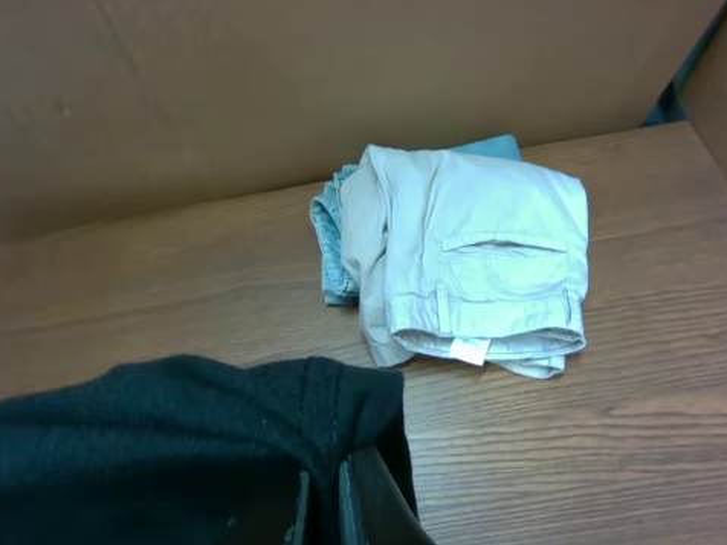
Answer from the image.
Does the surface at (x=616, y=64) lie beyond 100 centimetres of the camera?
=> no
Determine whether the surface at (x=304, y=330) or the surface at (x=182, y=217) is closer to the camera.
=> surface at (x=304, y=330)
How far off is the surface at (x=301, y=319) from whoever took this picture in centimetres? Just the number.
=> 62.8
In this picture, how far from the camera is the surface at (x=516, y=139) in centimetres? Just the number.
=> 74.6
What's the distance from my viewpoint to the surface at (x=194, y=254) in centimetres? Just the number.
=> 68.9
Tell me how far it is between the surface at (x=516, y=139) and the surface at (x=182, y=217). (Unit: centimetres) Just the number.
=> 50.9
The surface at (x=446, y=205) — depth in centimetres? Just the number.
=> 58.9
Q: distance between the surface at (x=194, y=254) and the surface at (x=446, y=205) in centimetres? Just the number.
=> 35.5
